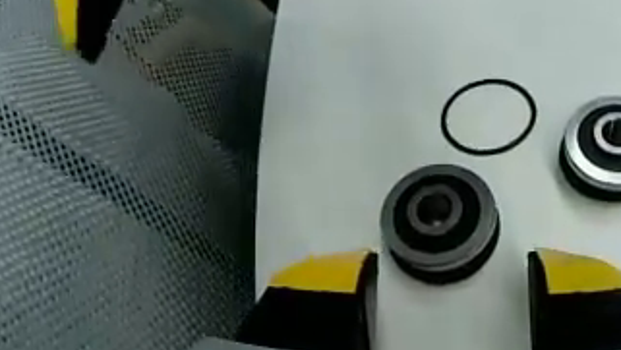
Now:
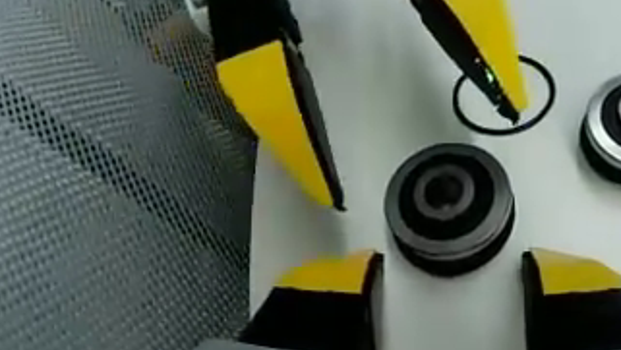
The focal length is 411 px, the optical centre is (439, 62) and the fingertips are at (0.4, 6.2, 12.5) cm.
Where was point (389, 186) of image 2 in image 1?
[384, 204]
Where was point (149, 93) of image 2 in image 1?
[151, 117]
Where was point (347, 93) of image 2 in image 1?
[340, 115]
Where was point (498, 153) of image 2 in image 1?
[483, 173]
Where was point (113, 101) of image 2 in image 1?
[118, 126]
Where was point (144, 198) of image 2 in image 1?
[152, 219]
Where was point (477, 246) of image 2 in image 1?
[466, 257]
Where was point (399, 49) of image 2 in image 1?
[388, 74]
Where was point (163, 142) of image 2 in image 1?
[168, 164]
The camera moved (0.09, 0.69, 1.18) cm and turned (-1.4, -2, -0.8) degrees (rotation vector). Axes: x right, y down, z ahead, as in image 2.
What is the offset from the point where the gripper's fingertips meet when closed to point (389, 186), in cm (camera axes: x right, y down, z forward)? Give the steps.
Match in image 1: (384, 204)
Lens distortion: small
Corrected for the turn = (384, 204) rotated by (1.4, 2, 0.8) degrees = (397, 192)
Disparity in x = 397 - 389 = 8 px, too small to triangulate
Depth by eye ≈ 13.4 cm
Right of the camera ≈ -1.7 cm
Down from the camera ≈ 4.2 cm
From the fingertips = (right, down, depth) - fingertips = (-1.7, 4.2, 13.4) - (0.4, 6.2, 12.5) = (-2.1, -2.0, 0.9) cm
Would closing now pinch that exact spot? no
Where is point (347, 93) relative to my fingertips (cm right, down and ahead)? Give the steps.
Match in image 1: (340, 115)
Lens distortion: too large to triangulate
Depth by eye ≈ 19.6 cm
Right of the camera = (x - centre x) * depth / focal length = (347 - 439) * 19.6 / 411 = -4.4 cm
Down from the camera = (y - centre y) * depth / focal length = (93 - 62) * 19.6 / 411 = 1.5 cm
From the fingertips = (right, down, depth) - fingertips = (-4.4, 1.5, 19.6) - (0.4, 6.2, 12.5) = (-4.8, -4.7, 7.1) cm
Would closing now pinch that exact spot? no
